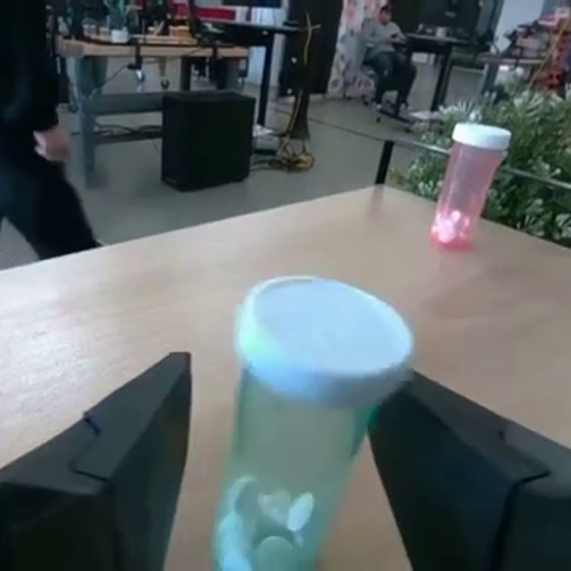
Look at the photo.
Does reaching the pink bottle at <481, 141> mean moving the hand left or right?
Right
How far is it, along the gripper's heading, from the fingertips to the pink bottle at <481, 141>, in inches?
6.5 in
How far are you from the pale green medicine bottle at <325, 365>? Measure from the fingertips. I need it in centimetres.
3.1 cm
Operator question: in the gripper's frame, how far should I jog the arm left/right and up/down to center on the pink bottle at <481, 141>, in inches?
Right by 4.3 in, up by 1.5 in
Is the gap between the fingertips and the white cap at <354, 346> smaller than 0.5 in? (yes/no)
No
